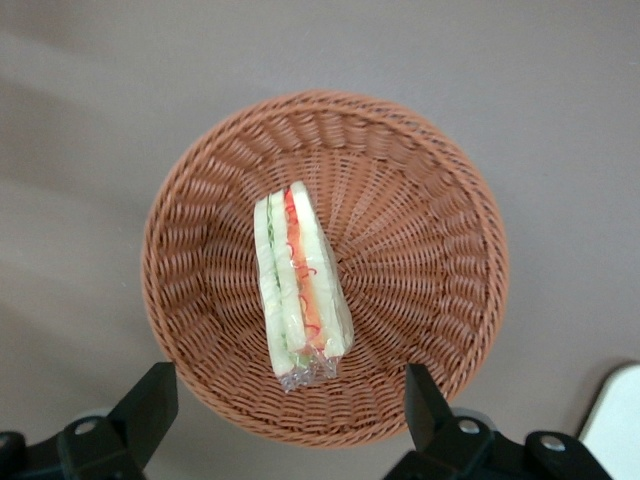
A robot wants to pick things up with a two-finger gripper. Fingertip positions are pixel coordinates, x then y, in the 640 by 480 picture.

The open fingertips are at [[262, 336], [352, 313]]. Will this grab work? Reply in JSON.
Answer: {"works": true}

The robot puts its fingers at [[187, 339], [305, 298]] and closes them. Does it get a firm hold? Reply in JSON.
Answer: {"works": false, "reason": "finger_hits_object"}

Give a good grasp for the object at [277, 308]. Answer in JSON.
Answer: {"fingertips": [[264, 346], [344, 295]]}

